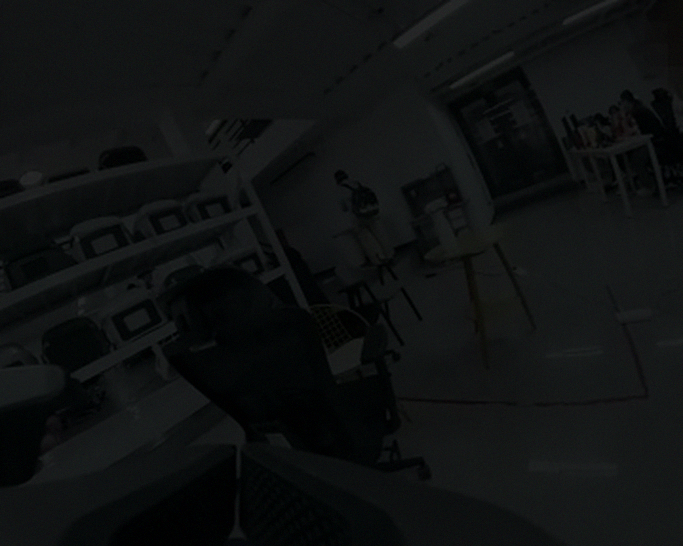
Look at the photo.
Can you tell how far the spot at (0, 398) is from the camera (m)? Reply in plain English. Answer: The camera is separated from the spot at (0, 398) by 0.09m.
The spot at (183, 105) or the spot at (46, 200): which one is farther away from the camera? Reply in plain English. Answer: Of the spot at (183, 105) and the spot at (46, 200), the one with the larger depth is the spot at (183, 105).
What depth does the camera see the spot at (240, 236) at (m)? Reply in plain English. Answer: Measured from the camera, the spot at (240, 236) is 2.04m away.
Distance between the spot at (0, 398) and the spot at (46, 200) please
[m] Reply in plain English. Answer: The spot at (0, 398) and the spot at (46, 200) are 1.47m apart.
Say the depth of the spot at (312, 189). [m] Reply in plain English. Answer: The camera's distance to the spot at (312, 189) comes out to 5.27m.
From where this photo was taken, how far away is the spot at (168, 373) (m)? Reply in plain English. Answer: From the viewpoint of this photo, the spot at (168, 373) is 1.79m away.
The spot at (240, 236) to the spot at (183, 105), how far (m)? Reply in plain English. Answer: From the spot at (240, 236) to the spot at (183, 105) it is 1.37m.
